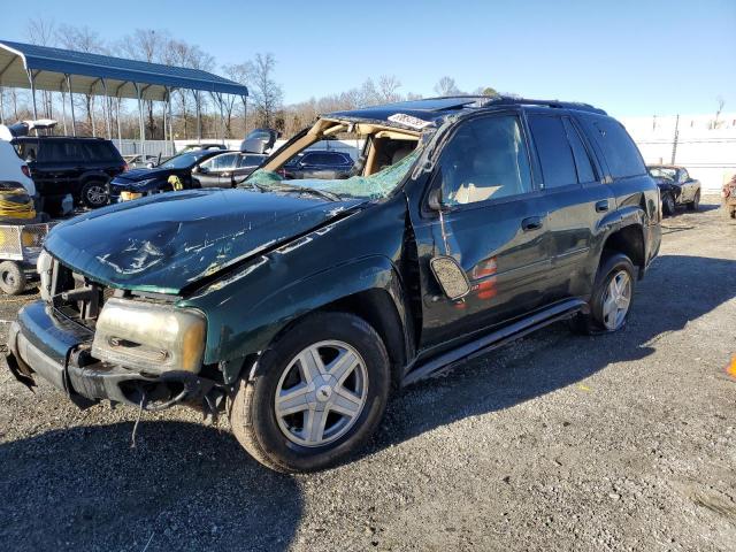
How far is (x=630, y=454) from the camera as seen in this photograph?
308cm

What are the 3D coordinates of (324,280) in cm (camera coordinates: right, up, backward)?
(-21, -2, -269)

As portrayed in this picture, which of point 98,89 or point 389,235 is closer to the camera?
point 389,235

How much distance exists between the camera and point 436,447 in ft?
10.2

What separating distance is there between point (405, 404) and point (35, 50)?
25639 mm

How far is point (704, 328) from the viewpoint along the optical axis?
5.42 metres

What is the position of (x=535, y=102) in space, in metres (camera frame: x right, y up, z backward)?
(1.30, 1.34, -4.28)

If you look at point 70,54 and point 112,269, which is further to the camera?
point 70,54

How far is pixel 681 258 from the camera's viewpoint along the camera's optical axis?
364 inches

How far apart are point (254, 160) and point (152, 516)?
13024mm

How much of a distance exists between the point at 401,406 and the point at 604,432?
123 cm

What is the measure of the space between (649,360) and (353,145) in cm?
2409

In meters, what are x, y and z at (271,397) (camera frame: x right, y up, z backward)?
(-0.45, -0.57, -2.59)

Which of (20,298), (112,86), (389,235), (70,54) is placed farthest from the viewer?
(112,86)

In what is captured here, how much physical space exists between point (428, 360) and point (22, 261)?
518cm

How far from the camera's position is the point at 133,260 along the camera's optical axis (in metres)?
2.61

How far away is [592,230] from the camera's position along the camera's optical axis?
4418 mm

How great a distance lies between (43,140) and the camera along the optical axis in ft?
45.4

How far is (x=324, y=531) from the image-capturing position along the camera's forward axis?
7.92 feet

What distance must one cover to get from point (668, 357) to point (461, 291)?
2448 mm

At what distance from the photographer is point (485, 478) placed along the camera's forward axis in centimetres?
283

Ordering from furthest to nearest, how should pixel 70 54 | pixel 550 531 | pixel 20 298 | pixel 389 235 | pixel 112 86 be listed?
pixel 112 86 > pixel 70 54 > pixel 20 298 > pixel 389 235 > pixel 550 531

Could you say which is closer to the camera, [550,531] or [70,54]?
[550,531]
